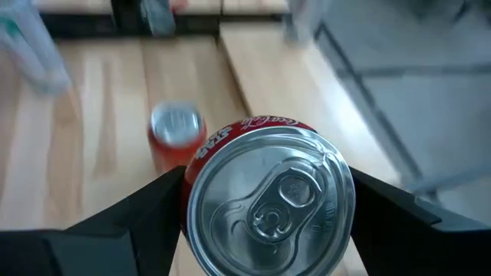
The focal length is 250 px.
The red cola can @ (178, 127), relative to the gripper: left side or right side?

Left.

If the hand keeps moving straight where it points, how far until the fingertips are level with the red cola can @ (178, 127), in cm?

15.5 cm.

